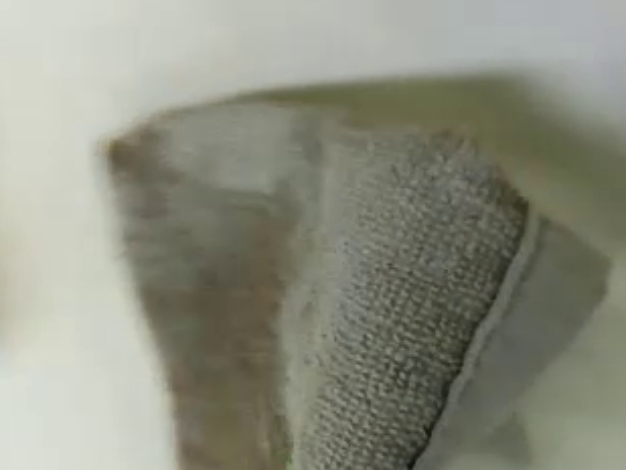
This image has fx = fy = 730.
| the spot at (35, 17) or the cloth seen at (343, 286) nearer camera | The cloth seen at (343, 286). |
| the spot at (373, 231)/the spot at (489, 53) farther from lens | The spot at (489, 53). |
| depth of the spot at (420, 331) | 12 centimetres. |
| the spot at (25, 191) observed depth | 25 centimetres. |
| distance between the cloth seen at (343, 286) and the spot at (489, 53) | 8 centimetres. |
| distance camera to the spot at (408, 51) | 18 centimetres. |
